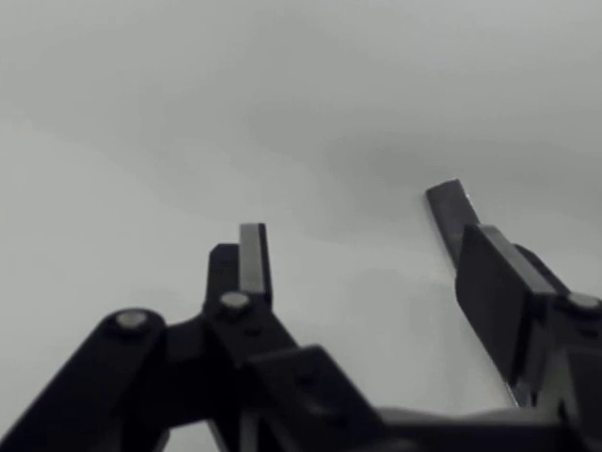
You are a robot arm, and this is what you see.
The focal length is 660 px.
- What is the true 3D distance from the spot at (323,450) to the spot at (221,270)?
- about 64 mm
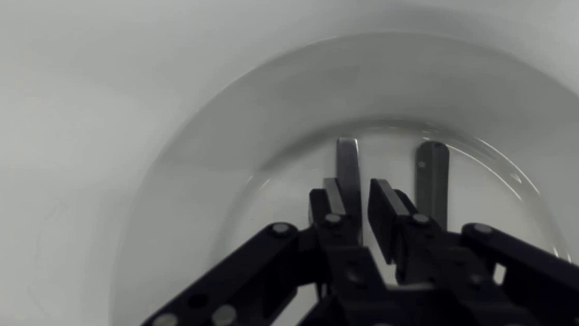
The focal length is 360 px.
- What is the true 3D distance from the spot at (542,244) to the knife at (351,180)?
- about 99 mm
